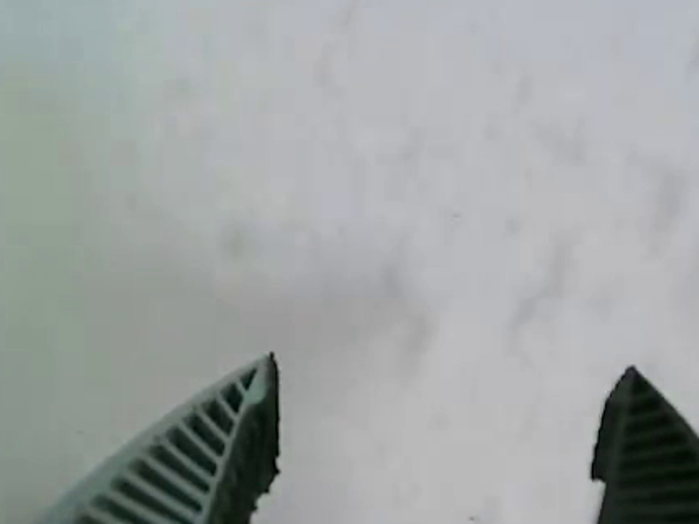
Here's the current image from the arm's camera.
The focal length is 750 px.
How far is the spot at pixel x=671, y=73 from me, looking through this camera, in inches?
Approximately 7.1 in
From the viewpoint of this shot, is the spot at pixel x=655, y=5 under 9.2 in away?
Yes
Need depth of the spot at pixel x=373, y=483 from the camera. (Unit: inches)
Approximately 6.4 in
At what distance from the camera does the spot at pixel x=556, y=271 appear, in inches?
Approximately 6.8 in
